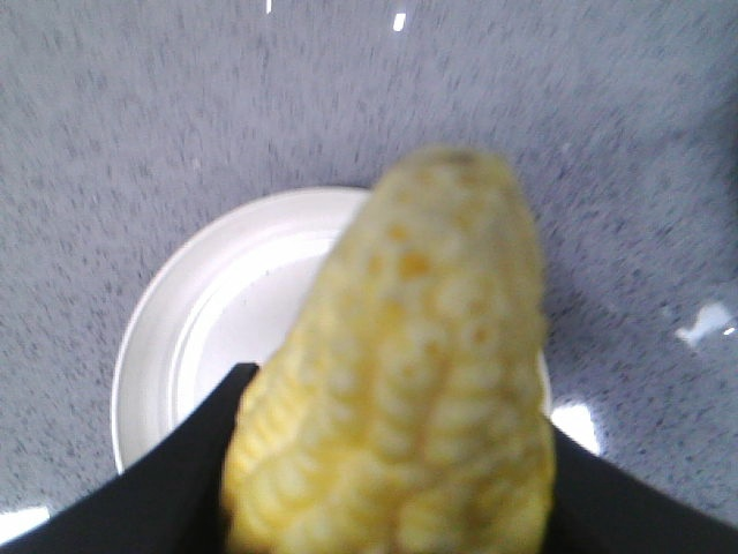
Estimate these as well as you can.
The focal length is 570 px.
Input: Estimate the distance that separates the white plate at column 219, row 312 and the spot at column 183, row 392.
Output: 4.3 cm
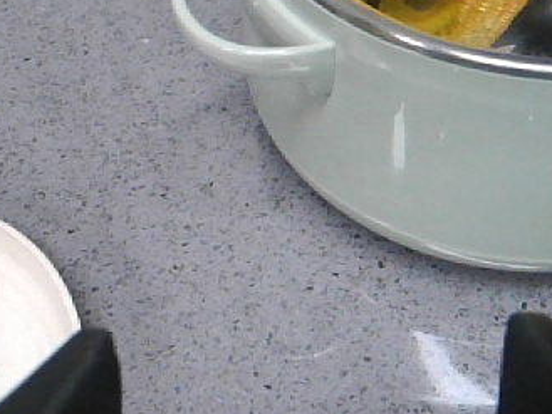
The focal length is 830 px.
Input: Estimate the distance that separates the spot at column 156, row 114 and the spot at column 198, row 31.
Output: 14.9 cm
